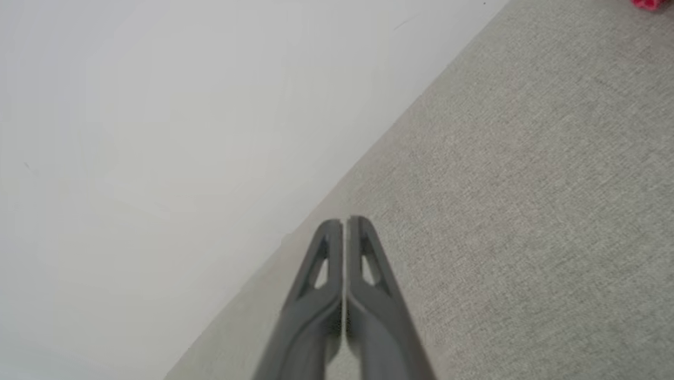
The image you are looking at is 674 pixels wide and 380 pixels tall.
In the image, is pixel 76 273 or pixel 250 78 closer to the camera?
pixel 250 78

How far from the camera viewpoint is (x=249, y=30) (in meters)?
0.562

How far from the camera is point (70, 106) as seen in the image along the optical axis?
593 millimetres

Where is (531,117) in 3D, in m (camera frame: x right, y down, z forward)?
(0.114, -0.043, 0.253)

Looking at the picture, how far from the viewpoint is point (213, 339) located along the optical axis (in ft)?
1.601

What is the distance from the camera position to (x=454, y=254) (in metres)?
0.244

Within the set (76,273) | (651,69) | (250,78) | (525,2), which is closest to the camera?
(651,69)

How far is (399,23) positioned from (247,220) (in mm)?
378

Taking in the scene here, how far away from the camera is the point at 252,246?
728 millimetres

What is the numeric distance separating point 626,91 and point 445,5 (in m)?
0.403

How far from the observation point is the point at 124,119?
0.609 m

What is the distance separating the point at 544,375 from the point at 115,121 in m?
0.617

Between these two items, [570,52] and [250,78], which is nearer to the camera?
[570,52]

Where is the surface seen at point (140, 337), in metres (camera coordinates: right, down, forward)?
(-0.373, 0.280, 0.811)

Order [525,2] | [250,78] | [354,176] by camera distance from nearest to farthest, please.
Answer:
[525,2]
[354,176]
[250,78]

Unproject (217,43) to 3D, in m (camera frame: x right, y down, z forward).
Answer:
(-0.159, -0.194, 0.568)

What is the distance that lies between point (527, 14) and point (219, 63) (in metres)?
0.398

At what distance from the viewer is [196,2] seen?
1.779 ft

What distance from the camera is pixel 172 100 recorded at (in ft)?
1.974

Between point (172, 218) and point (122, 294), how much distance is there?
0.192 meters

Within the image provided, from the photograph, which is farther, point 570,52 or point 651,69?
point 570,52

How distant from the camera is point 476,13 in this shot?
0.566 m

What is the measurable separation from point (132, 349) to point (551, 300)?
845 millimetres
